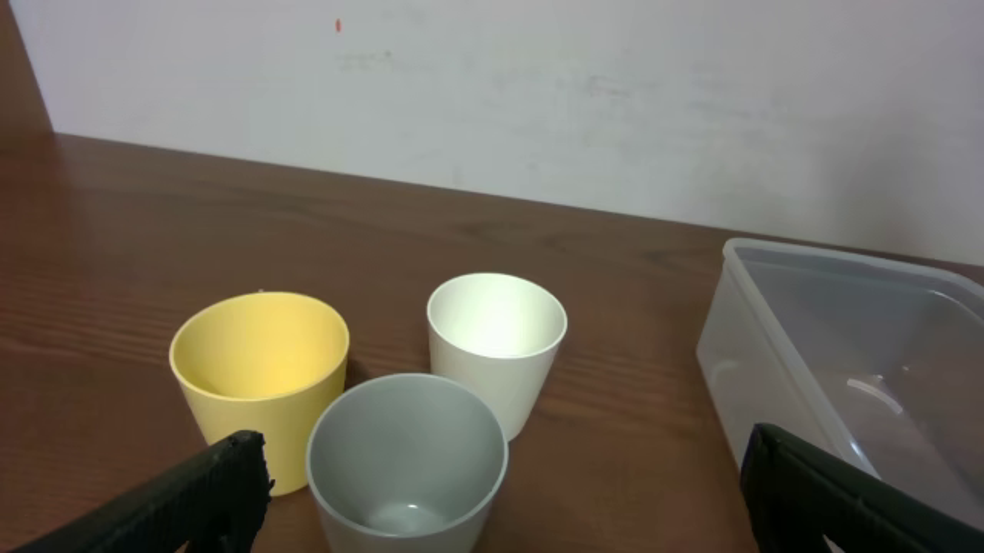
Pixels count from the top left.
Prompt: Which sideways direction, right or left, would bring the gripper nearer to the grey cup at (408,446) as the camera sees it?
Response: left

Prompt: A puck slides from the container at (841,344) horizontally toward the left border of the image. Will it go over the image's central vertical line?
Response: yes

Prompt: If a crop mistakenly cut the part of the container at (841,344) out of the photo, which half was kept, left or right?
Response: left

